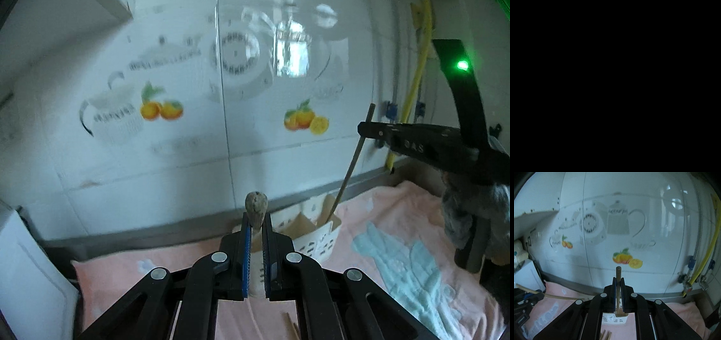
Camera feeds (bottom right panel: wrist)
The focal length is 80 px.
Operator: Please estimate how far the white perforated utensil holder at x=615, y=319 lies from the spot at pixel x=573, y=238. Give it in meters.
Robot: ~0.342 m
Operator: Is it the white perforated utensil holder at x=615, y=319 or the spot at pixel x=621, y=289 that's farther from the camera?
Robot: the white perforated utensil holder at x=615, y=319
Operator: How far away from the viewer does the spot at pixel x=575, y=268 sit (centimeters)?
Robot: ~32.6 cm
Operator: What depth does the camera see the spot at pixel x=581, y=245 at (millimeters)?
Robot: ~266 mm
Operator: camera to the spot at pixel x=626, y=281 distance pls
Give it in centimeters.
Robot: ~29.9 cm
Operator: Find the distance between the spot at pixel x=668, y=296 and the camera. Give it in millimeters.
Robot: ~277 mm
